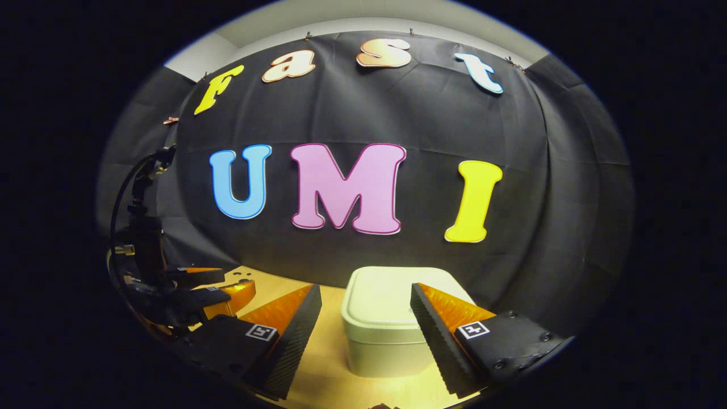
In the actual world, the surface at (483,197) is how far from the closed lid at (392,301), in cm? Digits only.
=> 45.7
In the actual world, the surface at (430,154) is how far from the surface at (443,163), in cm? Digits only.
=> 4.8
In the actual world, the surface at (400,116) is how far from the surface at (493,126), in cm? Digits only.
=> 32.3
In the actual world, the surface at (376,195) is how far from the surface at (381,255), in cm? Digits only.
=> 23.6
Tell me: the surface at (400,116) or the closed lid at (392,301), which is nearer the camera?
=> closed lid at (392,301)
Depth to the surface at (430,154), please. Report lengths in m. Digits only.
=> 0.478
